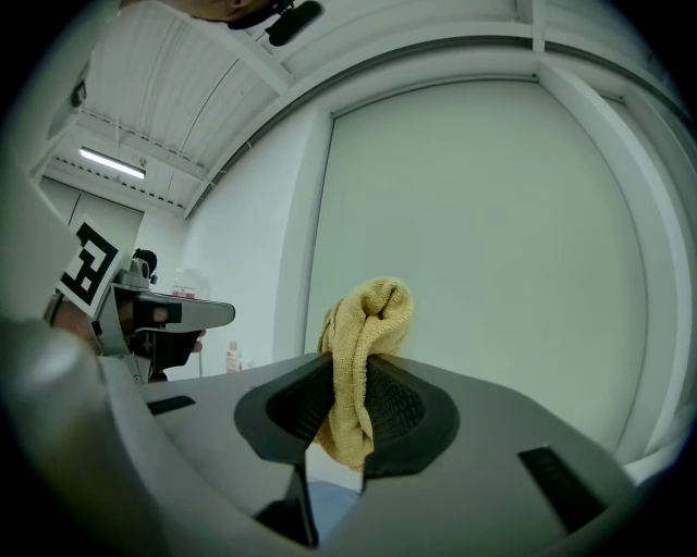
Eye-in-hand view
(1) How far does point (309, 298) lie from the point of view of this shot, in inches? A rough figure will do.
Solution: 29
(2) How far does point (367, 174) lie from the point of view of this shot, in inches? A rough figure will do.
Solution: 28
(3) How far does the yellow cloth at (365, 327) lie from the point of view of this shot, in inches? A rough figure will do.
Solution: 4
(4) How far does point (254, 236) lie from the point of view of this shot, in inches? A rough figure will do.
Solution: 32
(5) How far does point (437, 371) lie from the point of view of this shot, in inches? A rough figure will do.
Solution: 3
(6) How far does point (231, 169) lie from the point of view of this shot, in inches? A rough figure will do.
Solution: 58
